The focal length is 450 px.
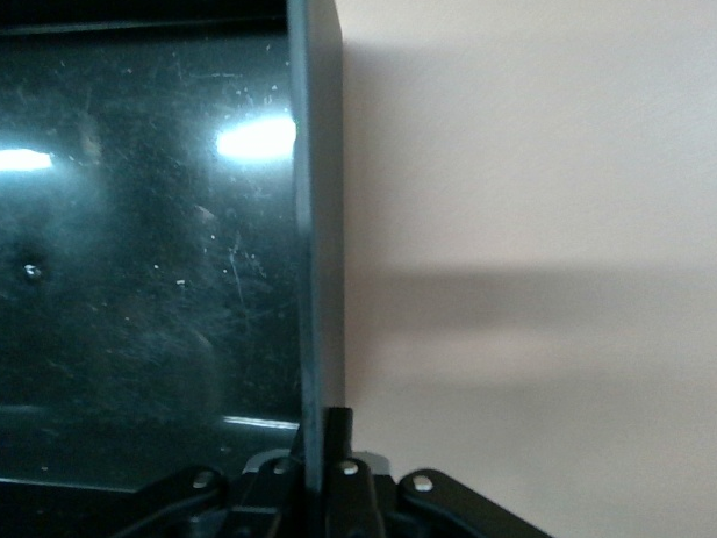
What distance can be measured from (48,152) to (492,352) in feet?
0.731

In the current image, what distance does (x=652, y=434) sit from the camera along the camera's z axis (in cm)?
22.5

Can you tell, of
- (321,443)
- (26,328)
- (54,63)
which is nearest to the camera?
(321,443)

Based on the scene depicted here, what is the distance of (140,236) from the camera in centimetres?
19.6

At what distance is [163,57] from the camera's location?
0.593 ft

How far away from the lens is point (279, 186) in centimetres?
18.8

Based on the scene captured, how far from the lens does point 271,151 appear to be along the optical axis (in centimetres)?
18.5

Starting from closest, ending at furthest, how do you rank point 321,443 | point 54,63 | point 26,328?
point 321,443 < point 54,63 < point 26,328

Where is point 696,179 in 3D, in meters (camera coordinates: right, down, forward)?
(0.156, -0.041, 0.206)

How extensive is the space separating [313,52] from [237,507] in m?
0.100

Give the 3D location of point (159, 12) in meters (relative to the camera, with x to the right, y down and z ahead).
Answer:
(-0.077, -0.100, 0.174)

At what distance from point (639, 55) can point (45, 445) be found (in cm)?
33.2

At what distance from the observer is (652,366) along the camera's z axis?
220 millimetres

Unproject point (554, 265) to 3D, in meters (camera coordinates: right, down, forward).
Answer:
(0.094, -0.002, 0.215)

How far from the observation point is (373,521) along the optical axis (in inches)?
3.58

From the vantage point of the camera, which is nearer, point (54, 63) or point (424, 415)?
point (54, 63)

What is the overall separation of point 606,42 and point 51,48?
0.780 ft

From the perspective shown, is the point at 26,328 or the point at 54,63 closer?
the point at 54,63

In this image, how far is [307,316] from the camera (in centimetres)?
10.7

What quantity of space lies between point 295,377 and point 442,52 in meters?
0.161

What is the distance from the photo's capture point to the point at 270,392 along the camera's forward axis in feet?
0.667

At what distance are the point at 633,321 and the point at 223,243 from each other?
0.647ft
